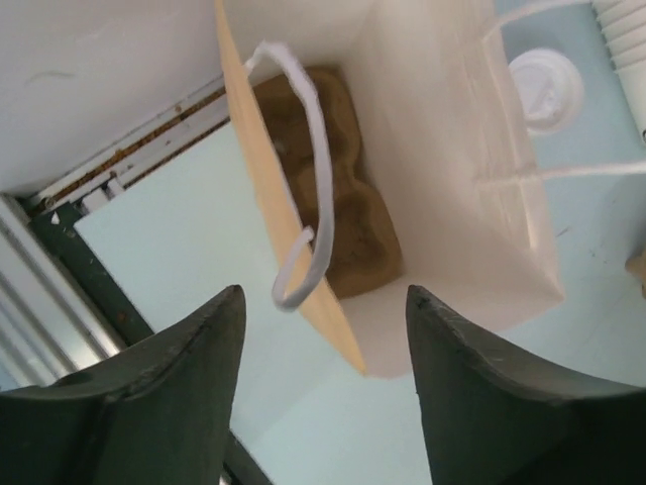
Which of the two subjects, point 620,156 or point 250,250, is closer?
point 250,250

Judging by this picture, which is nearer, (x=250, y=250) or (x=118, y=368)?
(x=118, y=368)

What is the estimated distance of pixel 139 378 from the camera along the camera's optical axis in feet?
0.242

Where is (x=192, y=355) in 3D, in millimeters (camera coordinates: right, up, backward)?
(-27, -24, -91)

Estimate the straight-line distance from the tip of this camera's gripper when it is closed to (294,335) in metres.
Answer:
0.318

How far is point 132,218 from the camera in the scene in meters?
0.433

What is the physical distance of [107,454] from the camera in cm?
5.8

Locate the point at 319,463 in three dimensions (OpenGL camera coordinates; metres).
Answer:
(-0.004, -0.234, -0.457)

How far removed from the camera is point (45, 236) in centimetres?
42.6

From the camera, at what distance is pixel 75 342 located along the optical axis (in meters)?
0.417

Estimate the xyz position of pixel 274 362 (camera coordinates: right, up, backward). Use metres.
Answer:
(-0.051, -0.125, -0.452)

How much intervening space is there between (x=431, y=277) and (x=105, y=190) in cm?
33.3

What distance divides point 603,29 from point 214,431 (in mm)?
606

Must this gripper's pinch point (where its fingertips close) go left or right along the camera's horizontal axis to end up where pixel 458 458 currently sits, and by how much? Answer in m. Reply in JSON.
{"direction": "right", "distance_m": 0.027}

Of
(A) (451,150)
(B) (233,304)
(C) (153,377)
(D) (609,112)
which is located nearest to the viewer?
(C) (153,377)

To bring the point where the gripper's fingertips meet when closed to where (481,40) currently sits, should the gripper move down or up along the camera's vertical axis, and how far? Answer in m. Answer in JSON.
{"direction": "up", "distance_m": 0.122}

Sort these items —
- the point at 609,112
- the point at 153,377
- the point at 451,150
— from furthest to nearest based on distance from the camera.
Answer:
the point at 609,112 → the point at 451,150 → the point at 153,377

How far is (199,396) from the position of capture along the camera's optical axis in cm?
9.5

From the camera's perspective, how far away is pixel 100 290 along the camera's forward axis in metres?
0.431

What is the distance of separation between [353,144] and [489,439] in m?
0.360

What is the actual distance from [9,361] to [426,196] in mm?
408

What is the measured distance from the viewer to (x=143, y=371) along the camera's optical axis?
0.257 feet

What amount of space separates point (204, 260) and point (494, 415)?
0.403m

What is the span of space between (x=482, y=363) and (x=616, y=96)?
23.18 inches

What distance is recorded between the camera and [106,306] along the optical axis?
1.414ft

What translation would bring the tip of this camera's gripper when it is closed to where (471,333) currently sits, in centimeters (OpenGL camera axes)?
(3.4, -0.3, 5.0)

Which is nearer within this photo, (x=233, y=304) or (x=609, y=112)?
(x=233, y=304)
